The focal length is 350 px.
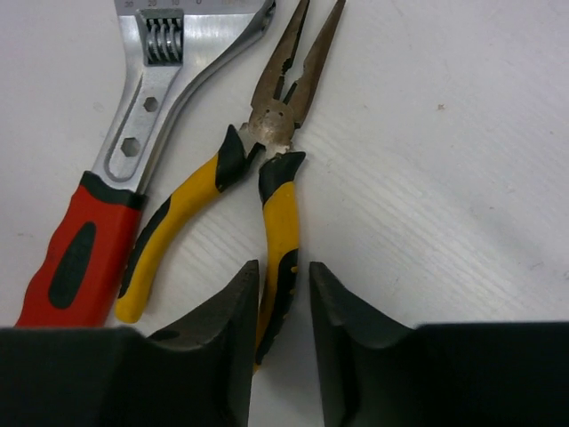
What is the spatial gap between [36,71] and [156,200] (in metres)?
0.086

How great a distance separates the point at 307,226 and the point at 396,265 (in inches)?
1.61

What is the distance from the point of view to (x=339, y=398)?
0.228 ft

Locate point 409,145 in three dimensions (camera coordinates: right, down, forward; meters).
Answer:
(0.050, -0.029, 0.145)

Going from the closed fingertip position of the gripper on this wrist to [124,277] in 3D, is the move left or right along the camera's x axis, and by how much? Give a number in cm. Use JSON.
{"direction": "left", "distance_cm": 6.8}

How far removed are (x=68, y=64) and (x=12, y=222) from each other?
0.080 meters

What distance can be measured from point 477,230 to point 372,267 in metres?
0.046

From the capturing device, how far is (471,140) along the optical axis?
14.3 centimetres

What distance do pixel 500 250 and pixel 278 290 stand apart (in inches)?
3.63

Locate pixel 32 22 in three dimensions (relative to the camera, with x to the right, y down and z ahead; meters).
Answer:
(-0.121, -0.091, 0.164)

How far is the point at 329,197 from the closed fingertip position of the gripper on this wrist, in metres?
0.036

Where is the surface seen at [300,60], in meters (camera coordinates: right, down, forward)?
(0.005, -0.067, 0.150)

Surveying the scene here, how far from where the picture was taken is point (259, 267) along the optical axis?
150 millimetres

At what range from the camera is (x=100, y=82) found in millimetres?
161

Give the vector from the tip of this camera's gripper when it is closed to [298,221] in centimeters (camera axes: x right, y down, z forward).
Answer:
(0.6, -2.1, 0.1)

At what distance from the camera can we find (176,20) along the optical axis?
0.145 m

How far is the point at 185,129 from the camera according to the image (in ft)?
0.512

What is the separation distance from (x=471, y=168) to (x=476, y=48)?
49 mm

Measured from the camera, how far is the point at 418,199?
0.477 feet

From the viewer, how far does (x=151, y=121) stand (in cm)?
15.0

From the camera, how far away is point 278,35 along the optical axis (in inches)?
5.94

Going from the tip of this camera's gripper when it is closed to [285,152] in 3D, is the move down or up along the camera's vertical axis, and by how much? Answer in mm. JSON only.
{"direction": "up", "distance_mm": 49}
